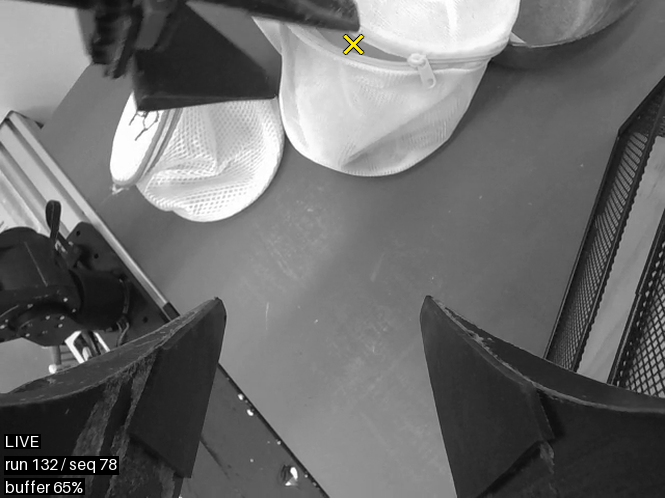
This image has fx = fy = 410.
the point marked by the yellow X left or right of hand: Right.
